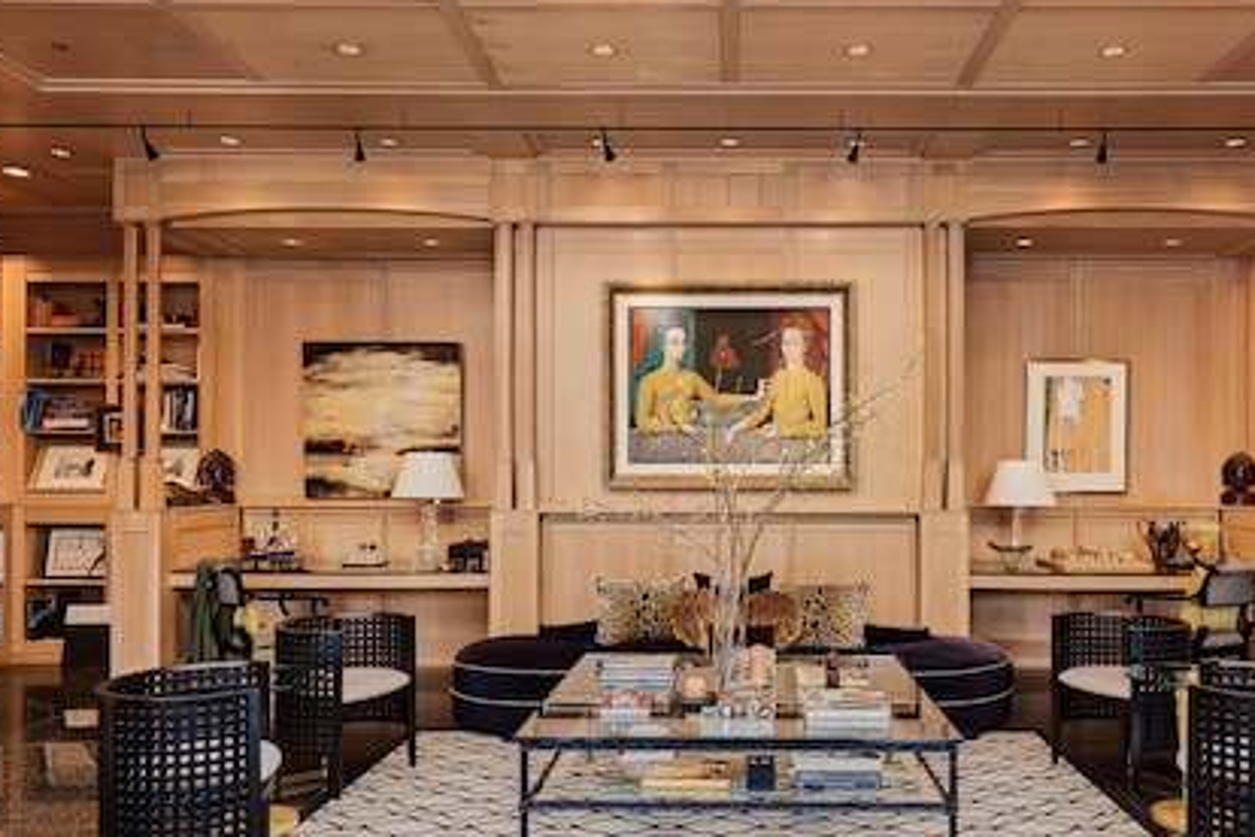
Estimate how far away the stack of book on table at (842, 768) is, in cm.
422.3
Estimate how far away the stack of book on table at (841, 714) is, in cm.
415.6
